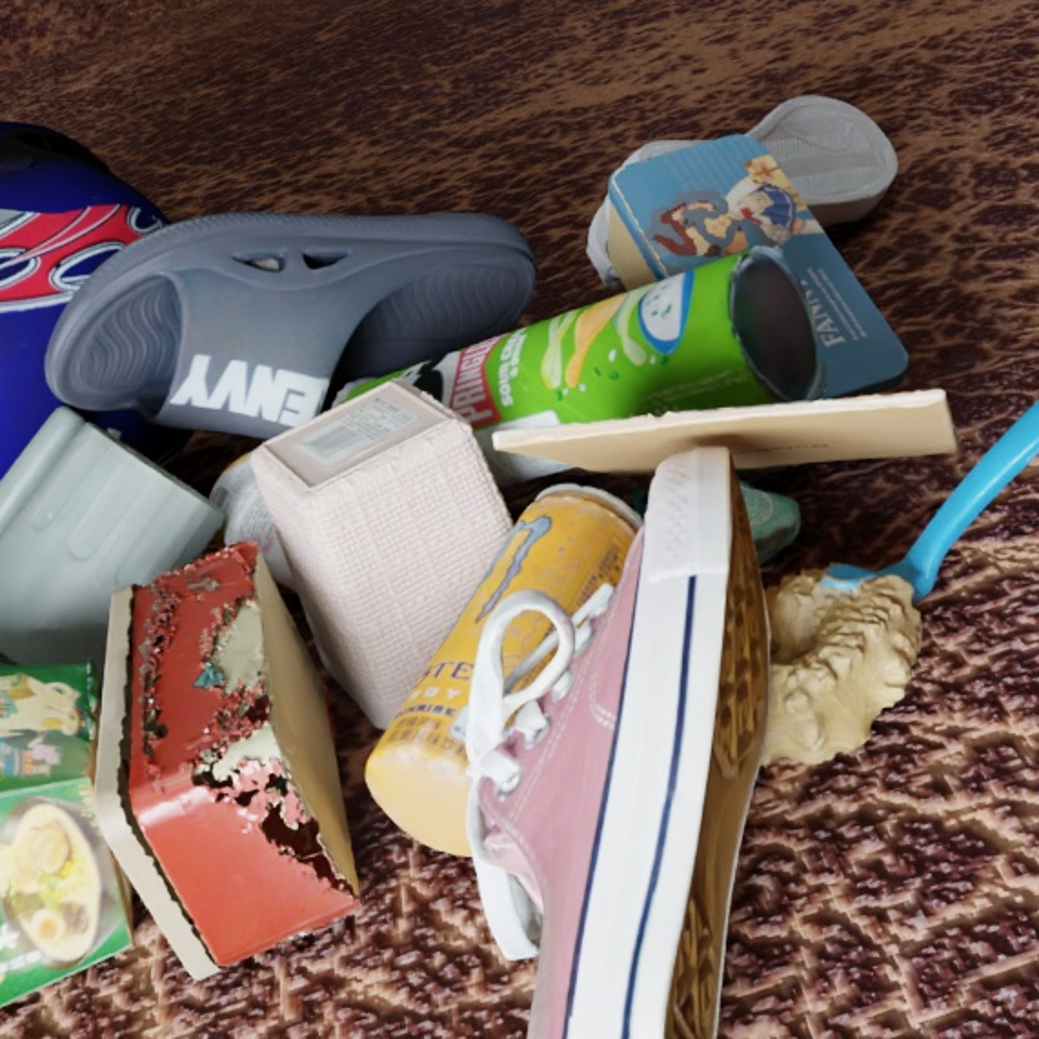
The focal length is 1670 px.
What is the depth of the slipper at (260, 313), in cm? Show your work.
Edge pixels: (58, 322), (517, 322)
True size across the view ≈ 23.0 cm
Size in pixels = 517 - 58 = 459 px
Depth = focal length × true size / size in pixels = 1670 × 23.0 / 459 = 83.7 cm
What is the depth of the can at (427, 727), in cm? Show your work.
Edge pixels: (591, 486), (405, 831)
True size across the view ≈ 14.8 cm
Size in pixels = √((591 - 405)² + (831 - 486)²) = 392 px
Depth = focal length × true size / size in pixels = 1670 × 14.8 / 392 = 63.1 cm
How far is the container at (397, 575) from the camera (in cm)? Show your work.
Edge pixels: (260, 444), (396, 715)
True size across the view ≈ 12.9 cm
Size in pixels = √((396 - 260)² + (715 - 444)²) = 303 px
Depth = focal length × true size / size in pixels = 1670 × 12.9 / 303 = 71.1 cm
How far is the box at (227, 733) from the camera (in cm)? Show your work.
Edge pixels: (134, 586), (283, 942)
True size across the view ≈ 14.7 cm
Size in pixels = √((283 - 134)² + (942 - 586)²) = 386 px
Depth = focal length × true size / size in pixels = 1670 × 14.7 / 386 = 63.6 cm
